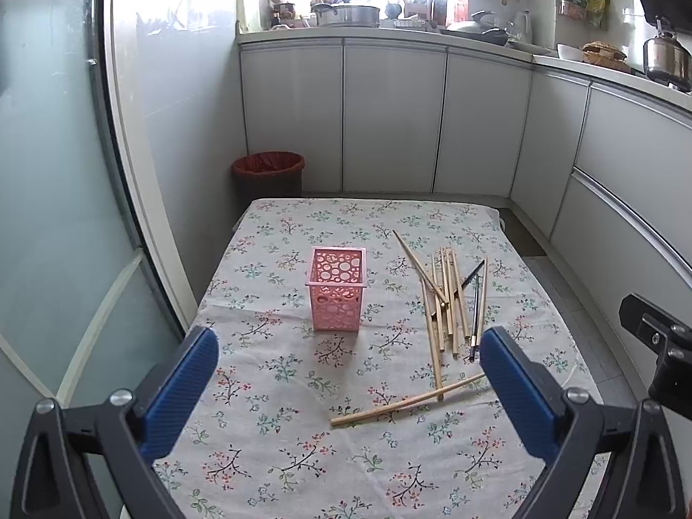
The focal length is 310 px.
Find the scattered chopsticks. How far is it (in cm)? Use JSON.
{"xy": [445, 308], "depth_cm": 47.3}
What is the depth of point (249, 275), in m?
0.535
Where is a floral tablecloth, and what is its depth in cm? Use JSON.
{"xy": [279, 482], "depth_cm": 25.3}
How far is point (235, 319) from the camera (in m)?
0.450
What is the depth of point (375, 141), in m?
1.212
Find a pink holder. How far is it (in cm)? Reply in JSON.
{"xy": [337, 295], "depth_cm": 39.8}
